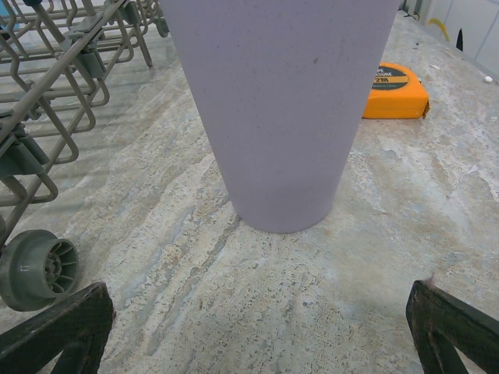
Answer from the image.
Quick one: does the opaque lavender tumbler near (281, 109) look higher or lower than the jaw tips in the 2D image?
higher
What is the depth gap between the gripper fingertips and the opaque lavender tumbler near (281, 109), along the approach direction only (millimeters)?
31 millimeters
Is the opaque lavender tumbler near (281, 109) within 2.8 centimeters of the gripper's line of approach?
no
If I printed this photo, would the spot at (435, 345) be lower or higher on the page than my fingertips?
lower
